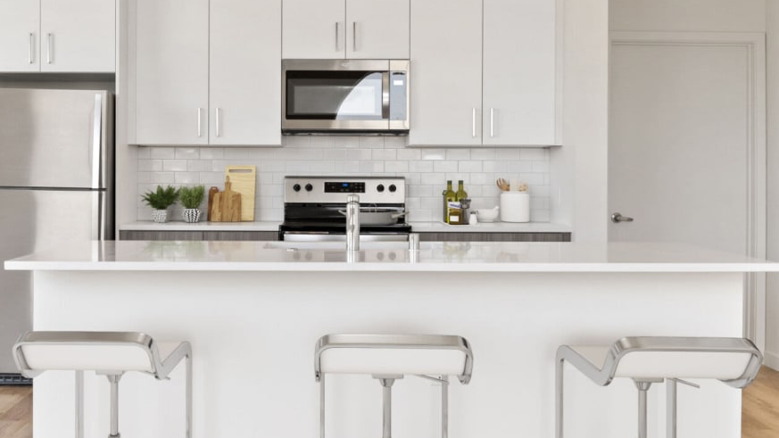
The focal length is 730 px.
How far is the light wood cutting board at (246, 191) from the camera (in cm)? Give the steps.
Edge pixels: (241, 165), (241, 221)
True span ≈ 35.8 cm
Span in the image = 221 - 165 = 56 px
Depth = focal length · true span / span in the image = 730 · 35.8 / 56 = 466.7 cm
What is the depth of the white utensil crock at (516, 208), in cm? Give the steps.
Edge pixels: (515, 190), (515, 223)
True span ≈ 19.9 cm
Span in the image = 223 - 190 = 33 px
Depth = focal length · true span / span in the image = 730 · 19.9 / 33 = 440.2 cm
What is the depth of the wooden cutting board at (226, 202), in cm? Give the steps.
Edge pixels: (226, 176), (226, 222)
True span ≈ 29.3 cm
Span in the image = 222 - 176 = 46 px
Depth = focal length · true span / span in the image = 730 · 29.3 / 46 = 465.0 cm
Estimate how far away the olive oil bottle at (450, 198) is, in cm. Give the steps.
Edge pixels: (449, 179), (450, 223)
True span ≈ 27.8 cm
Span in the image = √((450 - 449)² + (223 - 179)²) = 44 px
Depth = focal length · true span / span in the image = 730 · 27.8 / 44 = 461.2 cm
